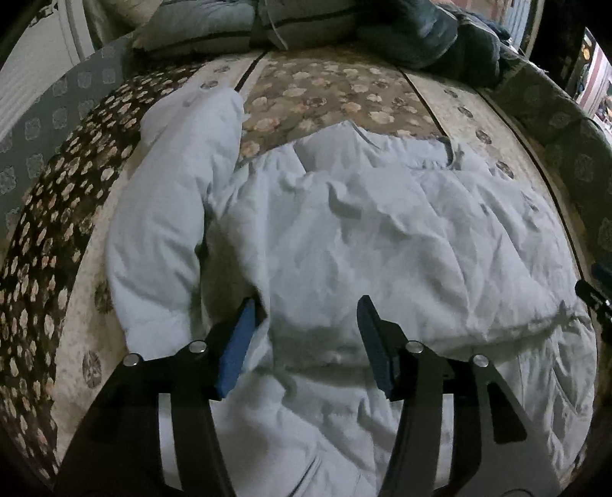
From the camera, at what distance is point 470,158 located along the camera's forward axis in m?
0.26

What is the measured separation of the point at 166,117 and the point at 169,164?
0.23 m

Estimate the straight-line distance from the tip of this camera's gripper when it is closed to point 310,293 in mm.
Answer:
15

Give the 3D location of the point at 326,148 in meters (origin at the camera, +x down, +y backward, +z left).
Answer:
(-0.109, -0.255, -0.024)

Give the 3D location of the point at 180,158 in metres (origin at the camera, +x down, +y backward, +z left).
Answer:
(-0.069, -0.161, 0.099)

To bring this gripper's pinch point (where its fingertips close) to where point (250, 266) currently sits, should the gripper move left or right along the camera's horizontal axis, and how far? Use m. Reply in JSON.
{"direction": "left", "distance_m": 0.034}

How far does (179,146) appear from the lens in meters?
0.17

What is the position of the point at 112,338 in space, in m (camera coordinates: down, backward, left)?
(0.109, -0.188, 0.222)

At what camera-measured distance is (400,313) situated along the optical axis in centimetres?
12.9

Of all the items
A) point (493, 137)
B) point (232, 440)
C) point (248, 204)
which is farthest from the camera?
point (493, 137)

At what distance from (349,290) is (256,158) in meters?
0.20

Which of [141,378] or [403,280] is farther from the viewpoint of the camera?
[403,280]

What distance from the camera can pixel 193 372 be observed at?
6.1 centimetres

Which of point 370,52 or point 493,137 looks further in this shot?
point 370,52

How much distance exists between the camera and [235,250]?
0.16m

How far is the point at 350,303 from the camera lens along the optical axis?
13.8 centimetres

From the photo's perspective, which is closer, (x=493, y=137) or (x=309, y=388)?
(x=309, y=388)

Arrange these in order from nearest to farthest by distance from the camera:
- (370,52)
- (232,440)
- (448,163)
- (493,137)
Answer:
1. (232,440)
2. (448,163)
3. (493,137)
4. (370,52)

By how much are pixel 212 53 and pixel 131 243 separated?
815mm

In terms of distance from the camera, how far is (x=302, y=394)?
0.14 m

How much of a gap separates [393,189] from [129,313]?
21.9cm

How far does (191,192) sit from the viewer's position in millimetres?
161

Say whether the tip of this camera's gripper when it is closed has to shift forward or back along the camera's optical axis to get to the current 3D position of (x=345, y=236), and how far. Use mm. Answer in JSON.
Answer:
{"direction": "forward", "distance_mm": 30}

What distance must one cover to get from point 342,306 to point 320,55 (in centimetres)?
71.0

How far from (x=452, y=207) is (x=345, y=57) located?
62.1 centimetres

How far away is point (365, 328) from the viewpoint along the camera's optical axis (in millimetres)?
103

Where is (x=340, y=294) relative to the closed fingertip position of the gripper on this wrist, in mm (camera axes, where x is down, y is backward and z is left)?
(-4, -11, -22)
